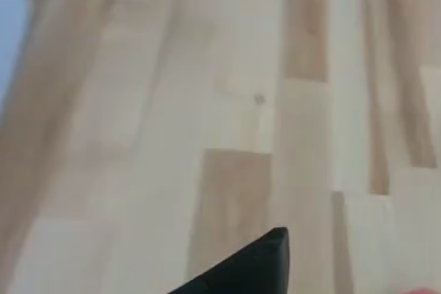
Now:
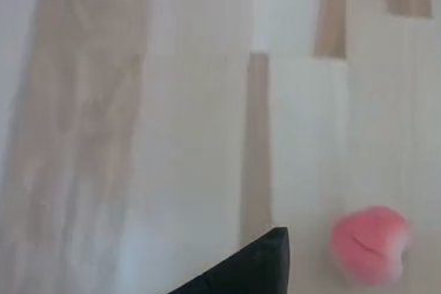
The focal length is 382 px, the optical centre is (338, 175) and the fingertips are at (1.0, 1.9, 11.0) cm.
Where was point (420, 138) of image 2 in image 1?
[440, 244]
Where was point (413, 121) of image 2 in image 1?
[434, 234]
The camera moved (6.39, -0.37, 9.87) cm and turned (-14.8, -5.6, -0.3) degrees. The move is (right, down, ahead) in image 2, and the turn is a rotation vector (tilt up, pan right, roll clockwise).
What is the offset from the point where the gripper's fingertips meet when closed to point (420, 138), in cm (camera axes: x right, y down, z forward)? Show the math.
In image 1: (440, 244)
Lens distortion: small
Corrected for the turn = (440, 244) rotated by (14.8, 5.6, 0.3) degrees = (480, 146)
Parallax in x = 480 - 420 = 60 px
Pixels from centre = 480 - 338 = 142 px
Depth = (focal length * move right - pixels from centre * move ahead) / parallax = (382 * 6.39 - 142 * 9.87) / 60 = (2440.98 - 1401.54) / 60 = 1039.44 / 60 = 17.3 cm
Right of the camera = (x - centre x) * depth / focal length = (420 - 338) * 17.3 / 382 = 3.7 cm
Down from the camera = (y - centre y) * depth / focal length = (138 - 175) * 17.3 / 382 = -1.7 cm
Offset = (right, down, depth) - fingertips = (3.7, -1.7, 17.3) - (1.0, 1.9, 11.0) = (2.7, -3.6, 6.3) cm
Is that point where the fingertips would close? no
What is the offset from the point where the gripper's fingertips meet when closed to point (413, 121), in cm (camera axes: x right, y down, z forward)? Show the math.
In image 1: (434, 234)
Lens distortion: small
Corrected for the turn = (434, 234) rotated by (14.8, 5.6, 0.3) degrees = (474, 136)
Parallax in x = 474 - 413 = 61 px
Pixels from centre = 474 - 338 = 136 px
Depth = (focal length * move right - pixels from centre * move ahead) / parallax = (382 * 6.39 - 136 * 9.87) / 61 = (2440.98 - 1342.32) / 61 = 1098.66 / 61 = 18.0 cm
Right of the camera = (x - centre x) * depth / focal length = (413 - 338) * 18.0 / 382 = 3.5 cm
Down from the camera = (y - centre y) * depth / focal length = (121 - 175) * 18.0 / 382 = -2.5 cm
Offset = (right, down, depth) - fingertips = (3.5, -2.5, 18.0) - (1.0, 1.9, 11.0) = (2.5, -4.4, 7.0) cm
Is that point where the fingertips would close? no
